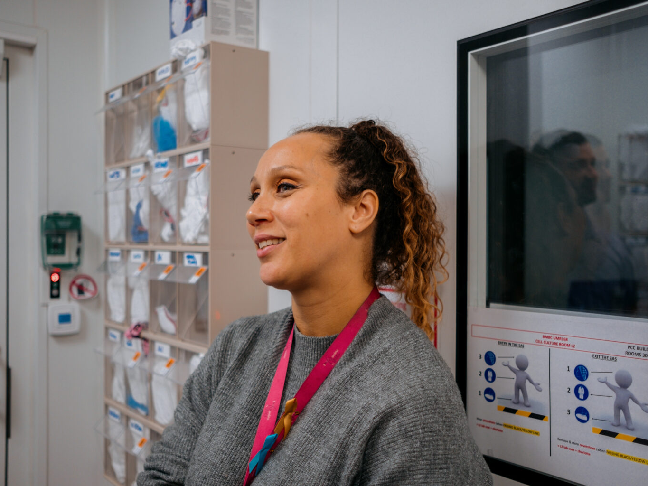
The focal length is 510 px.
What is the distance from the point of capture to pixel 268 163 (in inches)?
44.3

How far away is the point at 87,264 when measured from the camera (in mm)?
2645

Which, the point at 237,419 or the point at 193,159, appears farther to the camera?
the point at 193,159

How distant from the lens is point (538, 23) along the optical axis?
42.8 inches

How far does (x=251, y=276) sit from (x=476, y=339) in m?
0.90

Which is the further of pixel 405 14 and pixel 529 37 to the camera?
pixel 405 14

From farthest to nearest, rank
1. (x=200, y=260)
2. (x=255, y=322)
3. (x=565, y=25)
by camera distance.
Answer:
(x=200, y=260)
(x=255, y=322)
(x=565, y=25)

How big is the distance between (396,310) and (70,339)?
7.01ft

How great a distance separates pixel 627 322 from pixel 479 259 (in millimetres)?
338

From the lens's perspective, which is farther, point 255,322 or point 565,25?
point 255,322

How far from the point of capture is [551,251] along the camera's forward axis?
1085 mm

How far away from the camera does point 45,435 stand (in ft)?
8.41

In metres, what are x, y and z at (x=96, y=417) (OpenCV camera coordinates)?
(-1.21, 0.92, 2.72)

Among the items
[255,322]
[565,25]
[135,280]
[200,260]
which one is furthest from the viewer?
[135,280]

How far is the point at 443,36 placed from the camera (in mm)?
1292

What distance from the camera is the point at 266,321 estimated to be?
129cm

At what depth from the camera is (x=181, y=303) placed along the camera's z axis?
195 cm

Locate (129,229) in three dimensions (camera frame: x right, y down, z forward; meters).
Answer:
(-0.87, -0.06, 2.30)

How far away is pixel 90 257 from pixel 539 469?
7.63ft

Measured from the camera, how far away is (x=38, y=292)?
8.34 ft

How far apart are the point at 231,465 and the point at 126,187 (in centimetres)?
149

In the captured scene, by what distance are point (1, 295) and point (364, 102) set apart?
2.09m

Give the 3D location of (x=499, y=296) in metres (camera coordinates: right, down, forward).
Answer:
(0.41, 0.12, 1.18)
